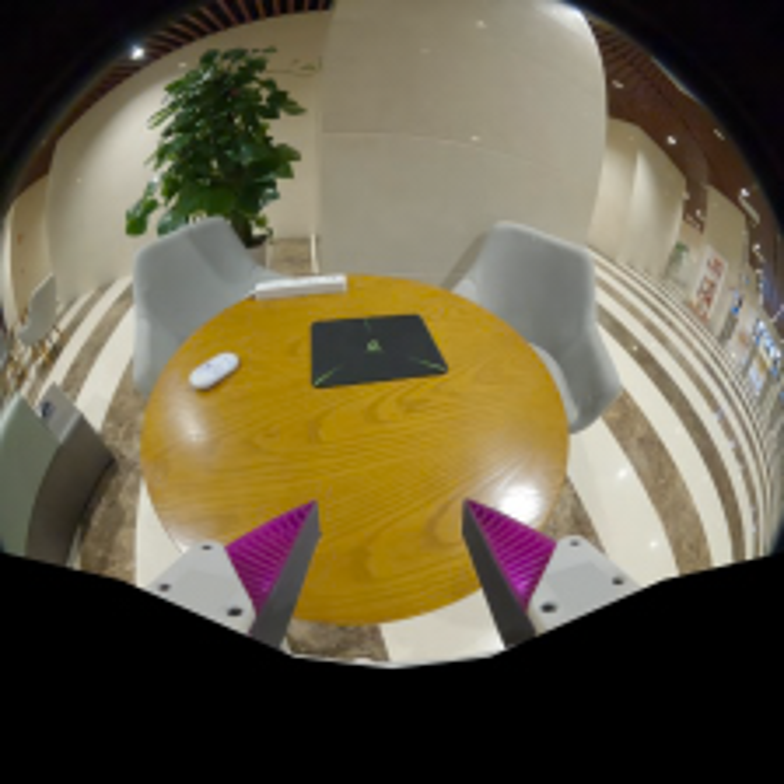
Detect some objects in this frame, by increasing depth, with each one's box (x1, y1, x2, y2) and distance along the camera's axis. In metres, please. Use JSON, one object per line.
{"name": "white computer mouse", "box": [189, 354, 238, 388], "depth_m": 0.492}
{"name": "black mouse pad", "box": [312, 315, 448, 388], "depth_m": 0.579}
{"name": "white rectangular box", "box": [252, 273, 346, 301], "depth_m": 0.716}
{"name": "gray chair", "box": [133, 217, 280, 396], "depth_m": 1.023}
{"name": "gray chair", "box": [455, 220, 620, 434], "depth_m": 1.129}

